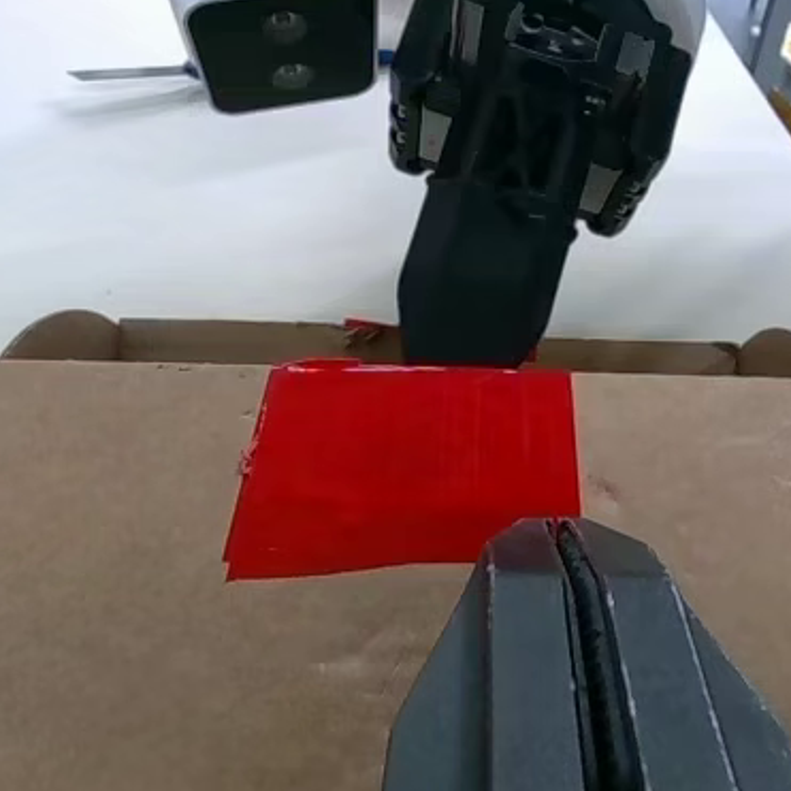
the box at 99,753 distance from viewpoint (centimeters) ... 8.9
camera range to the red tape (centimeters) ... 11.4
width across the red tape (centimeters) ... 4.5
range the box at 99,753 to the red tape at 378,465 (centimeters) ... 4.9
